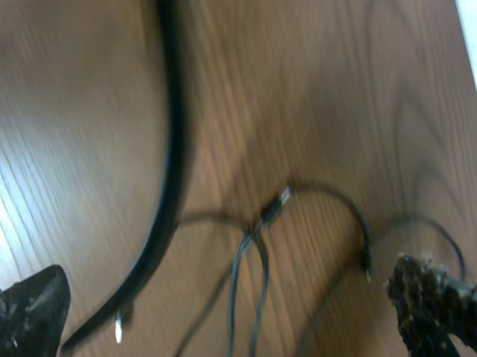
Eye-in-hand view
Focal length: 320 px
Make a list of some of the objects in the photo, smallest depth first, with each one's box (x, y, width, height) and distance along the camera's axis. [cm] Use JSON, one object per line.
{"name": "black cable", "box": [62, 0, 126, 352], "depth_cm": 30.4}
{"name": "black cable", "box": [175, 181, 197, 176], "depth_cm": 33.3}

